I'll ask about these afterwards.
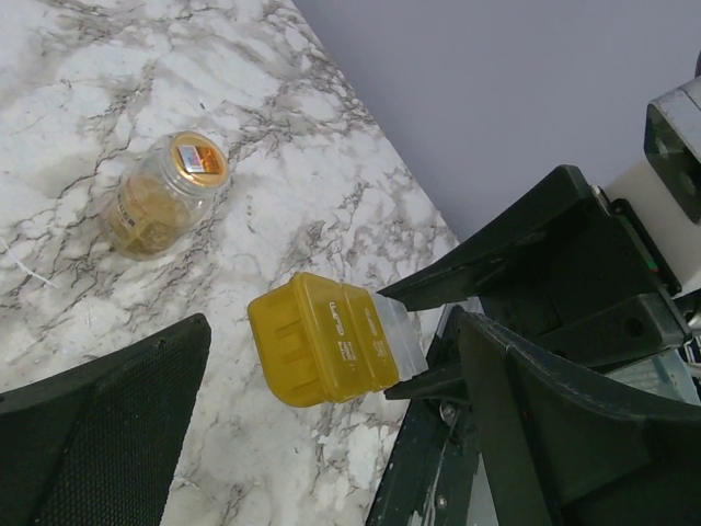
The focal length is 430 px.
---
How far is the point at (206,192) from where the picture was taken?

10.1 in

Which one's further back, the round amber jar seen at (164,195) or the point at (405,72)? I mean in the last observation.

the point at (405,72)

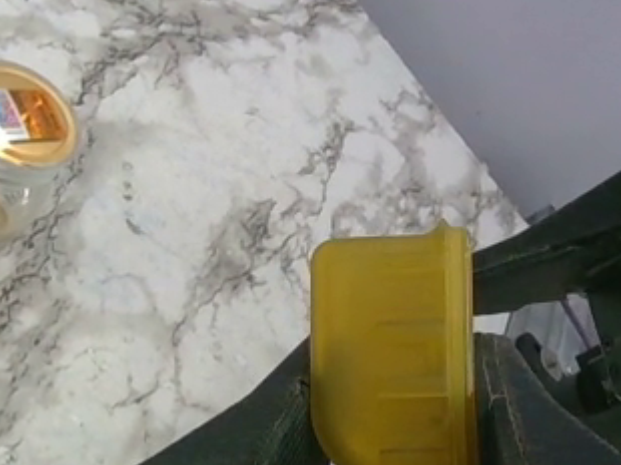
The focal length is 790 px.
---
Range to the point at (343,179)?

22.0 in

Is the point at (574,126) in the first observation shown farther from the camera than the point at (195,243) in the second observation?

yes

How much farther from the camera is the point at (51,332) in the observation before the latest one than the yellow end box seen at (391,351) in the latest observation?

5.3 in

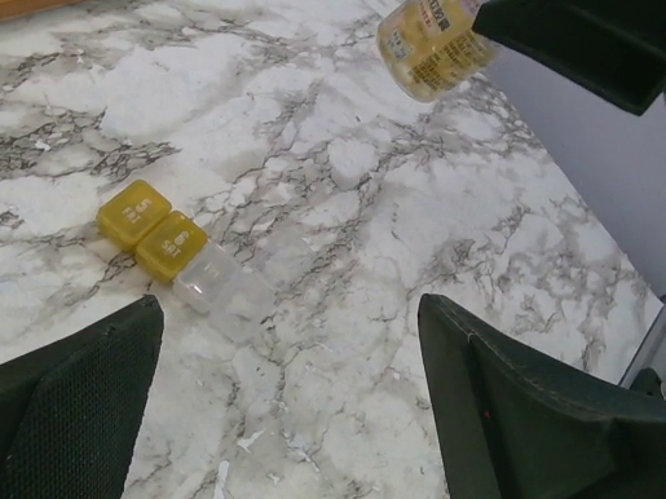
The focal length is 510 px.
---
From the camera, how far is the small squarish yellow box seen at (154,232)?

11.7 in

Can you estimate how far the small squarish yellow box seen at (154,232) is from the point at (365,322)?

6.8 in

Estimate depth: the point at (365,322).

15.3 in

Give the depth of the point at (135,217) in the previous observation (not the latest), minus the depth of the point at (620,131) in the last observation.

-11.6 in

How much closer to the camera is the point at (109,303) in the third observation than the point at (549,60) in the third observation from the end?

13.0 in

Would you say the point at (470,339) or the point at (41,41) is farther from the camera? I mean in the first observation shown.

the point at (41,41)

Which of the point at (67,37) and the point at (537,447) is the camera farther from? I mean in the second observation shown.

the point at (67,37)

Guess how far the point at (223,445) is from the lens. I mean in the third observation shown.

11.3 in

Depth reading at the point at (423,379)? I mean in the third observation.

15.5 in

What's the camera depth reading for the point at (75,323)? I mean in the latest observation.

10.7 in

